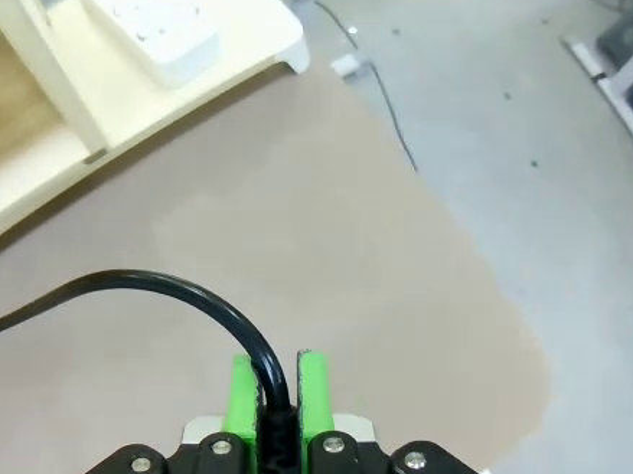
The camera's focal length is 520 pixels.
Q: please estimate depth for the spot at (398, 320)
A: Its depth is about 0.453 m.
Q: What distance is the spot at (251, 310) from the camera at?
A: The spot at (251, 310) sits about 0.445 m away.
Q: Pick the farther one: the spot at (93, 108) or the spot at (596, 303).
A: The spot at (596, 303).
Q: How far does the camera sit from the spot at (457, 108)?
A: The depth is 1.567 m.
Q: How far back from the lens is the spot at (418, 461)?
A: Looks like 0.098 m.
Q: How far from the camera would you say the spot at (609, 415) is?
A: Somewhere near 1.324 m.
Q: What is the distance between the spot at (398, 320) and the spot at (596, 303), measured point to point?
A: About 1.253 m, straight-line.
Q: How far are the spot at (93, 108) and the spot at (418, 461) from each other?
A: roughly 0.431 m
